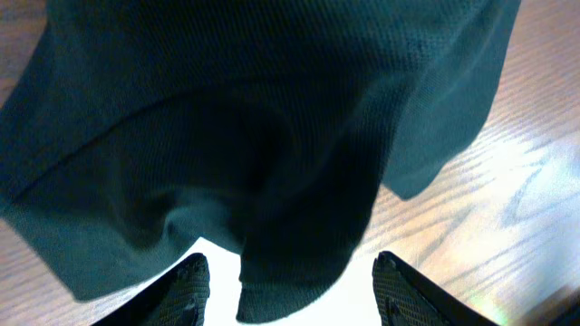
**Question:** If you measured straight from pixel (35, 55) to pixel (71, 165) with a ruler, what would you get?
**Answer:** ~5.0 centimeters

**Question:** Now find how far pixel (397, 301) is from pixel (68, 210).
**Answer:** ~12.2 centimeters

**Question:** Tell me how far into the scene pixel (33, 289) sits, measured from the camera.
**Answer:** ~14.0 centimeters

**Question:** Which one is farther, camera-wise: pixel (420, 235) or pixel (68, 210)?
**Answer:** pixel (420, 235)

**Question:** what depth is pixel (410, 186) at
**Answer:** ~19.5 centimeters

**Question:** What's the length of the vector from pixel (420, 235) to pixel (33, 289)?
**Answer:** ~23.8 centimeters

**Question:** How much distance separates the camera from pixel (397, 301)?
**Answer:** ~7.8 centimeters

